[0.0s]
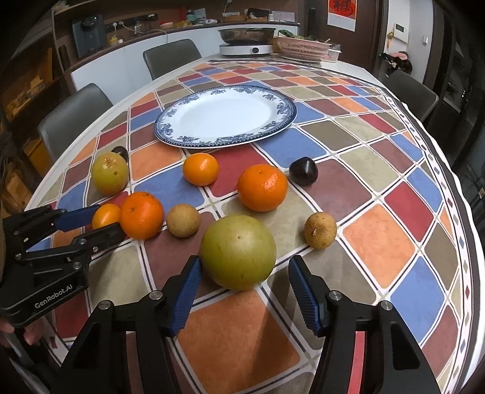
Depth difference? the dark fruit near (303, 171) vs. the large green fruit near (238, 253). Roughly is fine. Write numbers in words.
six centimetres
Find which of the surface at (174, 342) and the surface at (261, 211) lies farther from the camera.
the surface at (261, 211)
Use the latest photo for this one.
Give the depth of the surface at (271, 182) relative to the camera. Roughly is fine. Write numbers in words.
fourteen centimetres
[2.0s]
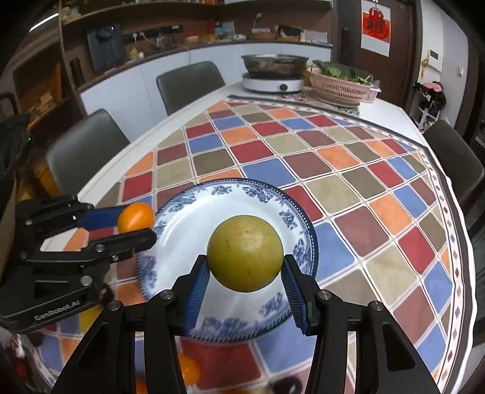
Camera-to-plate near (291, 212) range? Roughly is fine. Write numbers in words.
twenty-three centimetres
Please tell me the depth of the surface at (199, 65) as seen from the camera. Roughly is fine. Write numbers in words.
seventy-one centimetres
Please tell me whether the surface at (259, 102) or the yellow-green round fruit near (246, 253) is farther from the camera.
the surface at (259, 102)
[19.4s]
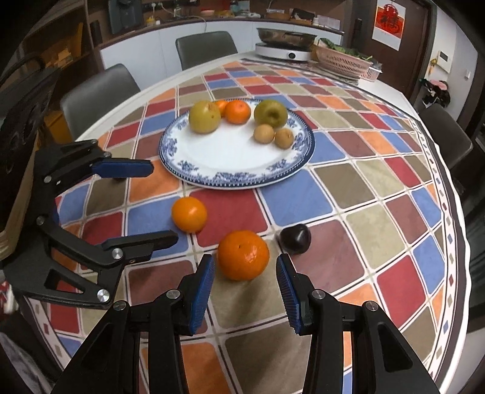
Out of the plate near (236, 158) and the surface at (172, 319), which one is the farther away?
the plate near (236, 158)
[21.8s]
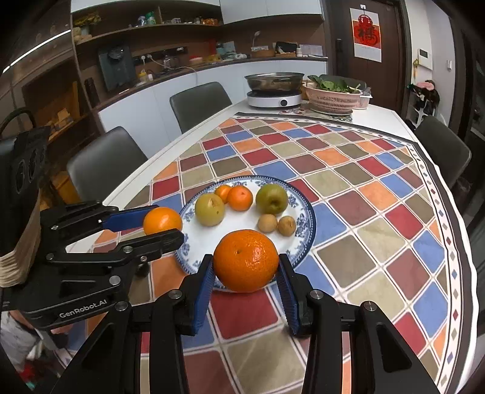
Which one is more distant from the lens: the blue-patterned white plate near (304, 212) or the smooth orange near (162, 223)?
the blue-patterned white plate
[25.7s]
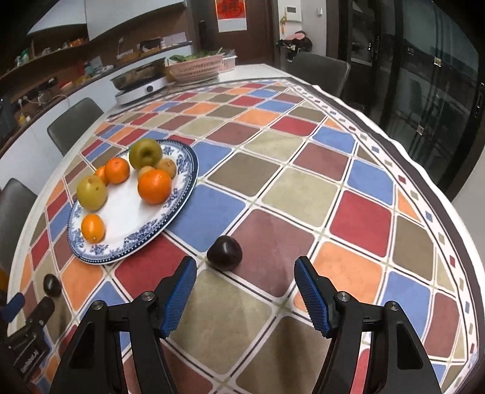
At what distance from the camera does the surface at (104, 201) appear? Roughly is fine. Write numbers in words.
twenty centimetres
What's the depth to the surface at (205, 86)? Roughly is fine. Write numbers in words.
fifty-four centimetres
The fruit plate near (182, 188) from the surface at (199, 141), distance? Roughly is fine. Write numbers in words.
twelve centimetres
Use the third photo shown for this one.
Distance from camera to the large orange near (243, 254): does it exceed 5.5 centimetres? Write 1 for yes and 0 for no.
1
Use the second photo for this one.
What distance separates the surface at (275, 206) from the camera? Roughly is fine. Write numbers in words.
twenty-four centimetres
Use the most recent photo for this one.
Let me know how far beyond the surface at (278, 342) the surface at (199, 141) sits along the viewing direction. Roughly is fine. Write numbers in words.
seventeen centimetres
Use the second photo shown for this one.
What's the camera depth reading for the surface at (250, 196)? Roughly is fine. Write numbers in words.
twenty-six centimetres
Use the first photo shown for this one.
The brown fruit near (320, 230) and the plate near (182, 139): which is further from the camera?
the plate
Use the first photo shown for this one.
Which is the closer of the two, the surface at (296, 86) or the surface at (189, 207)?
the surface at (189, 207)
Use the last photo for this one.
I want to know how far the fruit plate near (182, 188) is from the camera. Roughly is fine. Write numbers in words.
twenty centimetres
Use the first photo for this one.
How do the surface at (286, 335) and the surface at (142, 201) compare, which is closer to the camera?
the surface at (286, 335)
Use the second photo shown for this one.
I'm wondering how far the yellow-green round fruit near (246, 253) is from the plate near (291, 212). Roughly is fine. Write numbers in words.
fifteen centimetres
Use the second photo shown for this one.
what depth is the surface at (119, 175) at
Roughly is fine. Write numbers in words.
thirty-four centimetres
